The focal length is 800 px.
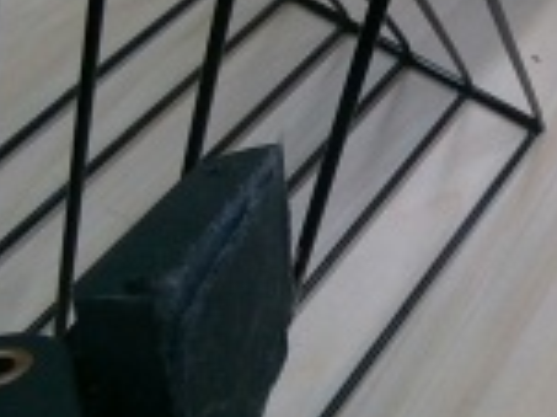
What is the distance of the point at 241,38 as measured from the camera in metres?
0.35

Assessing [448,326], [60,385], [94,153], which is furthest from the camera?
[94,153]

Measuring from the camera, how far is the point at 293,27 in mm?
350

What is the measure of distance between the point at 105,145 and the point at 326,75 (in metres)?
0.09

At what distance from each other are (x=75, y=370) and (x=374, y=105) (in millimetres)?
263

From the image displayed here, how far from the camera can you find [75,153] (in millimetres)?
201

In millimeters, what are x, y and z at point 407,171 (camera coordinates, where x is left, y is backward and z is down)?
(-49, -306, -14)

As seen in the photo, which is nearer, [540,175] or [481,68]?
[540,175]

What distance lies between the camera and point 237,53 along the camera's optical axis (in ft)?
1.13

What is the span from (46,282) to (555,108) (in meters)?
0.20

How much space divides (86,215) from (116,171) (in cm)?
2.0

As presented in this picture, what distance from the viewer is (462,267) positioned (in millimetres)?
284

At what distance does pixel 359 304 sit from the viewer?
28.2 cm

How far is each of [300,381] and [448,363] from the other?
1.91 inches

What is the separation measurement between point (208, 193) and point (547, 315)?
0.698 ft

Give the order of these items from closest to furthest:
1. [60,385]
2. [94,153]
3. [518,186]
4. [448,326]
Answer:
1. [60,385]
2. [448,326]
3. [518,186]
4. [94,153]

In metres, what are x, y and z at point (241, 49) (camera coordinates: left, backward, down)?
(0.014, -0.347, -0.067)

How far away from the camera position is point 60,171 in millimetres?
324

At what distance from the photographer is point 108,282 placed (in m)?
0.07

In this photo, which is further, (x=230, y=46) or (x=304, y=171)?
(x=230, y=46)

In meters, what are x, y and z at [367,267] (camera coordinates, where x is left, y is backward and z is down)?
(-0.032, -0.289, 0.021)

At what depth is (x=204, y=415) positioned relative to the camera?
77 millimetres

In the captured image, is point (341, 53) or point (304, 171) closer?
point (304, 171)
